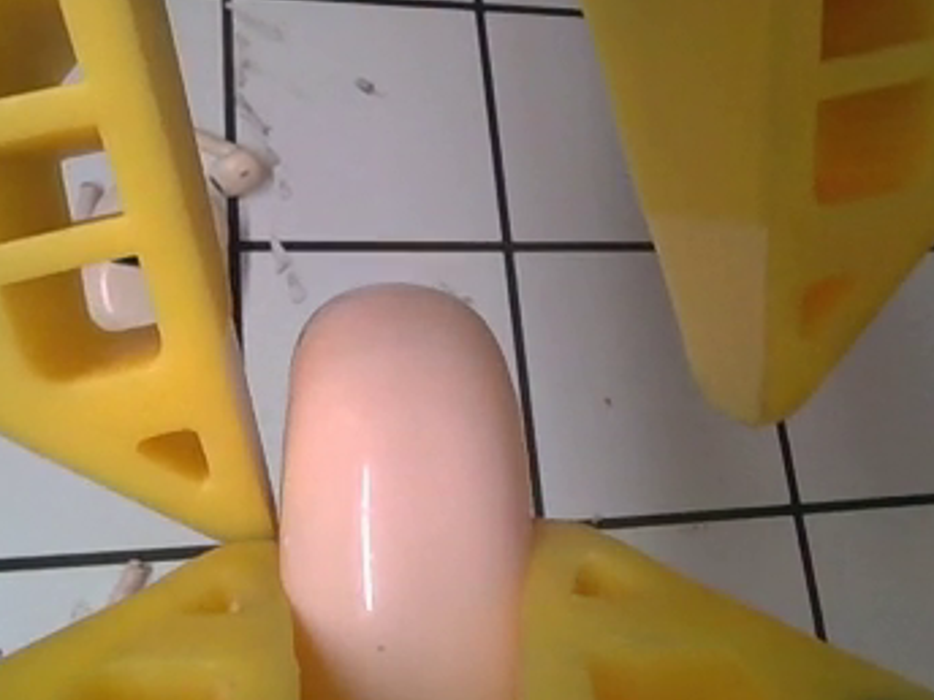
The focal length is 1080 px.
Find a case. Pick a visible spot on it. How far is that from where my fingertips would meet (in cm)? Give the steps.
Where the fingertips would meet: pixel (400, 599), depth ~ 9.3 cm
Case: pixel (400, 465), depth ~ 8.0 cm
Ahead = object depth - fingertip depth = 8.0 - 9.3 = -1.3 cm
Right of the fingertips ~ 0.0 cm
Down from the fingertips ~ -1.5 cm
Distance = sqrt(ahead**2 + right**2 + down**2) = sqrt((-1.3)**2 + 0.0**2 + (-1.5)**2) = 2.0 cm
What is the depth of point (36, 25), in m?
0.084
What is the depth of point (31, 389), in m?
0.082
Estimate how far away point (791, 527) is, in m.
0.384
